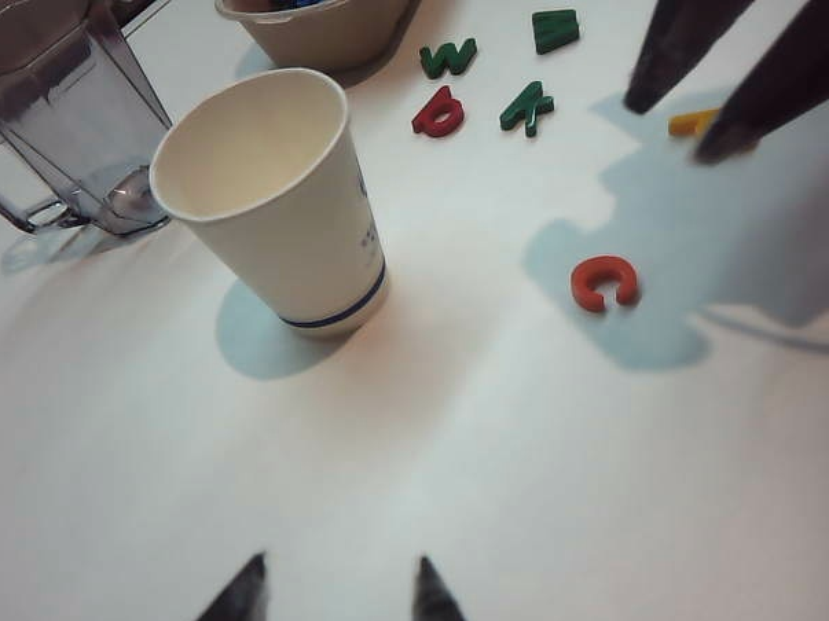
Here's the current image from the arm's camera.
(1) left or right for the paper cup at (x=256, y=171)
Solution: left
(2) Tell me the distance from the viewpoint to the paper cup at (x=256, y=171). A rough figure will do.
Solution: around 25cm
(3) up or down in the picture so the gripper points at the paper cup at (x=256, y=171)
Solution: up
